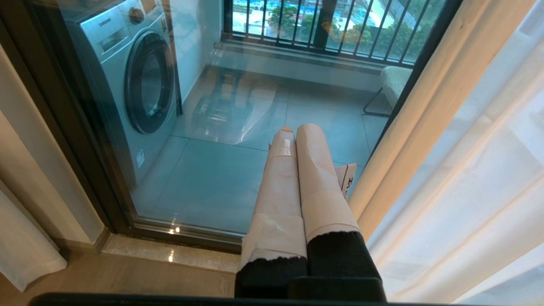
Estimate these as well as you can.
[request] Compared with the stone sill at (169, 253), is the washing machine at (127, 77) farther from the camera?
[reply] No
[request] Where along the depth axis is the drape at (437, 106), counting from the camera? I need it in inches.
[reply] 15.7
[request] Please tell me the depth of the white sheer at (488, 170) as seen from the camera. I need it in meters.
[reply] 0.505
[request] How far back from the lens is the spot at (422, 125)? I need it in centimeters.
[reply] 42.3
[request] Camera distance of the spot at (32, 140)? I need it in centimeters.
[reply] 72.4
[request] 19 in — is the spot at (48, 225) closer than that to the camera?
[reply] No
